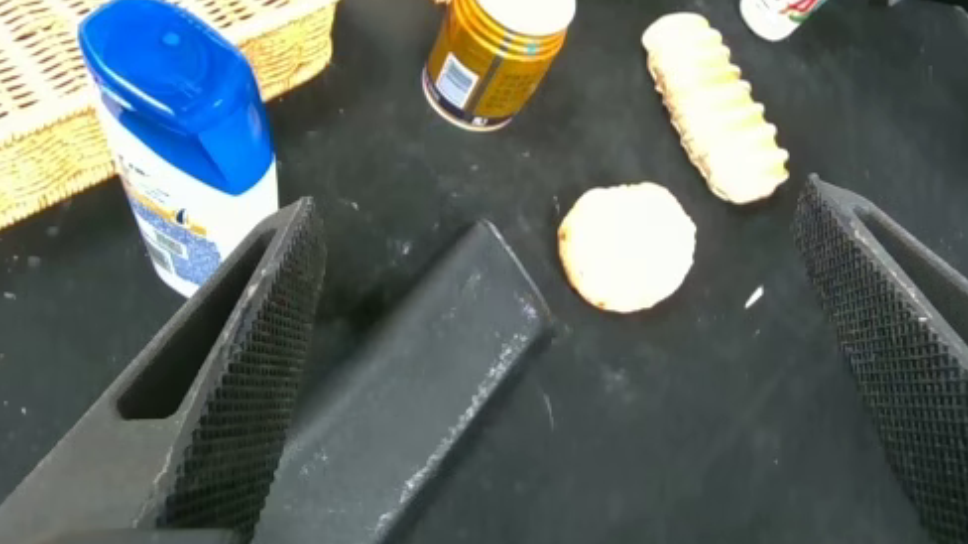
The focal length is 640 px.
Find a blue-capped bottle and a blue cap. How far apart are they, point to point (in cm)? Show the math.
Blue-capped bottle: pixel (183, 116), depth ≈ 16.8 cm
Blue cap: pixel (173, 76), depth ≈ 16.9 cm
Offset in the image plane ≈ 1.1 cm
Depth offset = 16.9 - 16.8 = 0.1 cm
Total distance = √(offset in the image plane² + depth offset²) = √(1.1² + 0.1²) = 1.1 cm
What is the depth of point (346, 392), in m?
0.275
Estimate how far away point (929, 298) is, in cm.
9.8
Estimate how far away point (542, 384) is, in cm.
34.7
